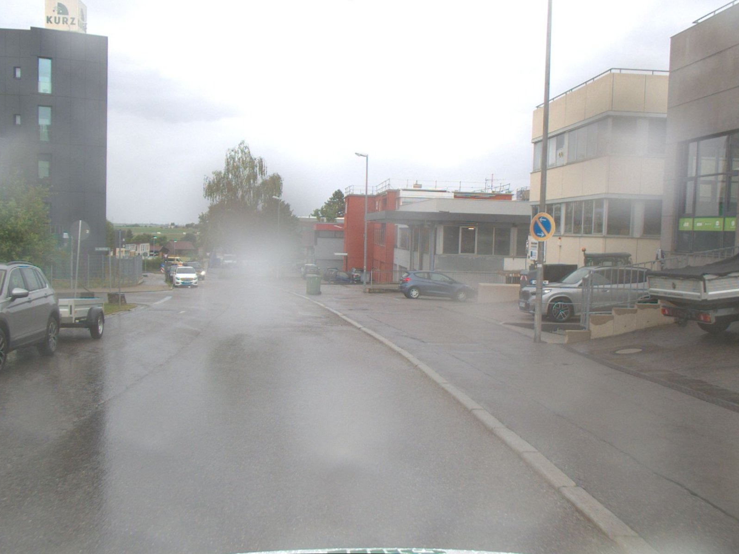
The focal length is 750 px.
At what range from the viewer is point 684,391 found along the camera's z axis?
975 cm

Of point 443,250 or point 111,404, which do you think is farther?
point 443,250

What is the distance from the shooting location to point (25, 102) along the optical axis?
216ft

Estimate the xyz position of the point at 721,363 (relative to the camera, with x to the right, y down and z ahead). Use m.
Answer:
(5.48, 1.28, 11.79)

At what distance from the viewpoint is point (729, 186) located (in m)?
22.9

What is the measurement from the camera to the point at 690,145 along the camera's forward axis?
25830mm

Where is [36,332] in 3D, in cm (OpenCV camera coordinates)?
(-563, 90, 1247)

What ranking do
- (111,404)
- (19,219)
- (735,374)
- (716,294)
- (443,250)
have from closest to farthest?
1. (111,404)
2. (735,374)
3. (716,294)
4. (19,219)
5. (443,250)

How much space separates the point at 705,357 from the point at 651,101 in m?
21.7

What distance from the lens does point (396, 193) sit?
74.9 m

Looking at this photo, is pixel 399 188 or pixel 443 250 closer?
pixel 443 250

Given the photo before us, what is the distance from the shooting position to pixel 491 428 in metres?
7.48

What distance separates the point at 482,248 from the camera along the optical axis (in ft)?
177

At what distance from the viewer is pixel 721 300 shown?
501 inches

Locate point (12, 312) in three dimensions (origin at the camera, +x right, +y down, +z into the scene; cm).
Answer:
(-554, 52, 1141)

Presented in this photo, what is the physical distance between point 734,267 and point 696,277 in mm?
1145

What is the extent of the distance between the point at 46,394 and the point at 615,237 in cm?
2622

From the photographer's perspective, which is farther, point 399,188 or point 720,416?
point 399,188

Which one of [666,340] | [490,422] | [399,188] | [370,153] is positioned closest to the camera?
[490,422]

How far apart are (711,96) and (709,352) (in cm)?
1361

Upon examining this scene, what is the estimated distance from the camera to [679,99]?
2560 cm

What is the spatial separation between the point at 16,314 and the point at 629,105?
26.7m

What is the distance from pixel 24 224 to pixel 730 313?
16967 millimetres
